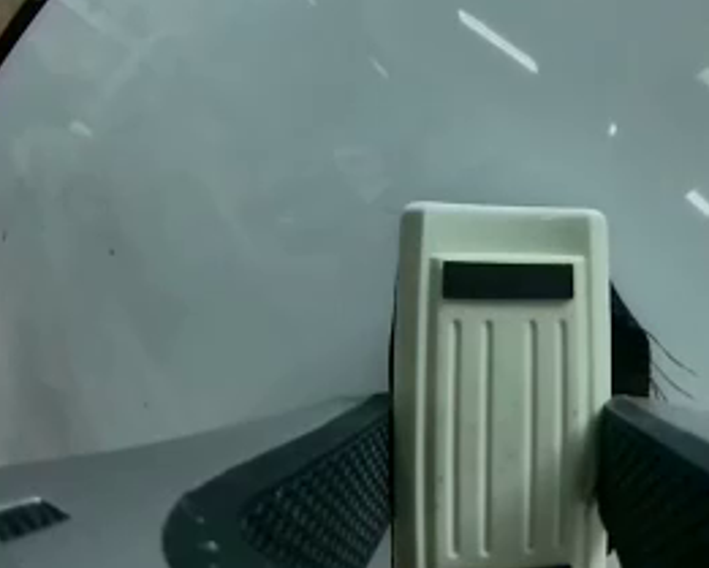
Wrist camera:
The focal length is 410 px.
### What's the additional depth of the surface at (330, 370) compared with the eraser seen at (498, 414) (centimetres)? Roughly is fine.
6 cm

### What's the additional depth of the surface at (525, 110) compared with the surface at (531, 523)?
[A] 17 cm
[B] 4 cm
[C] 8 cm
B

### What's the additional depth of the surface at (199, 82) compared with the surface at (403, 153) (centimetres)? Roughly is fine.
6 cm

